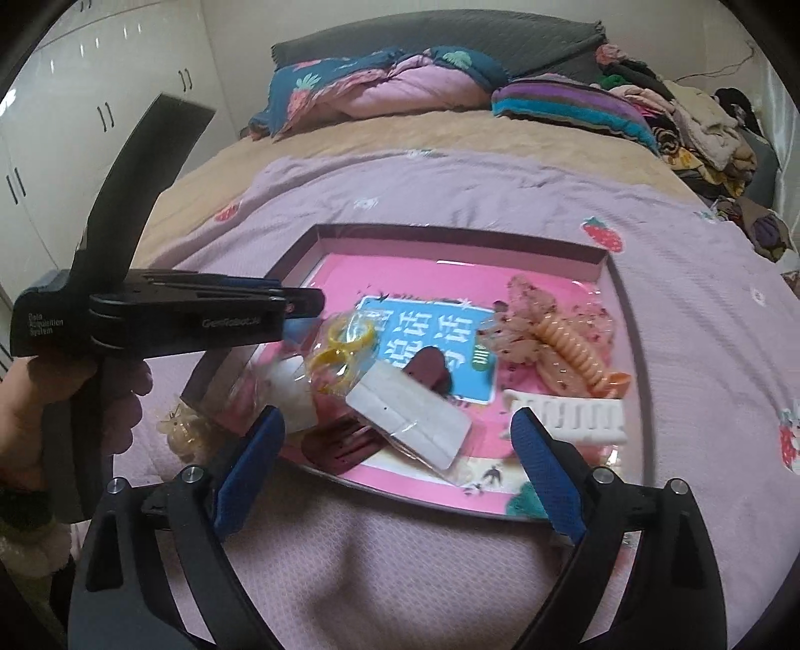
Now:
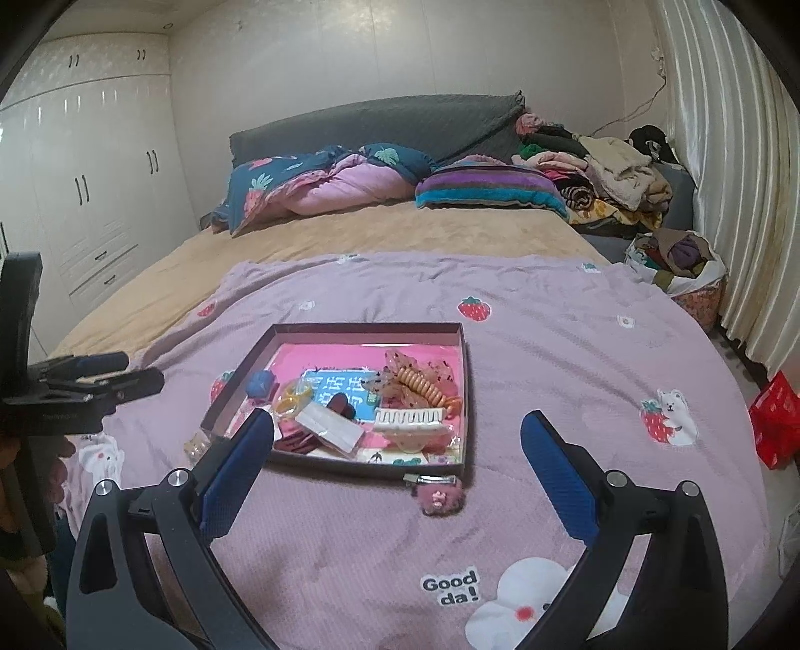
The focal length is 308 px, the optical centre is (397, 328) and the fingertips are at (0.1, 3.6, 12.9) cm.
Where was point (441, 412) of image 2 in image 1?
[621, 409]
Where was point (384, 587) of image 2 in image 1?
out of view
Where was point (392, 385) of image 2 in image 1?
[524, 341]
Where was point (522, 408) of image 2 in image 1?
[692, 401]
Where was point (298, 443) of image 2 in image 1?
[348, 441]
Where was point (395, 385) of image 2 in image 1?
[529, 342]
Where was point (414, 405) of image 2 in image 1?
[566, 385]
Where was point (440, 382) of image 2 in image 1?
[597, 344]
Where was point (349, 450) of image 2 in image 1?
[446, 463]
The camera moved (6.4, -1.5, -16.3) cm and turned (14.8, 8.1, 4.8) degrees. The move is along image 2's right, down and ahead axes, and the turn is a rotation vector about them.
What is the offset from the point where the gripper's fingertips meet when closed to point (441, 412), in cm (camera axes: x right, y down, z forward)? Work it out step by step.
Same point in image 1: (621, 409)
Lens distortion: too large to triangulate
Depth ≈ 29.5 cm
Right of the camera ≈ 4.4 cm
Down from the camera ≈ 8.3 cm
Offset = (right, down, depth) - fingertips = (4.4, 8.3, 29.5) - (0.1, 3.6, 12.9) = (4.3, 4.7, 16.6) cm
Would the fingertips close on that exact spot? no
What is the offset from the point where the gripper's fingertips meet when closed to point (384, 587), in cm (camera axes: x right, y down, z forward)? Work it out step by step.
Same point in image 1: out of view, so can't triangulate
Depth ≈ 18.5 cm
Right of the camera ≈ -1.1 cm
Down from the camera ≈ 21.3 cm
Offset = (right, down, depth) - fingertips = (-1.1, 21.3, 18.5) - (0.1, 3.6, 12.9) = (-1.2, 17.7, 5.6) cm
Would the fingertips close on that exact spot? no
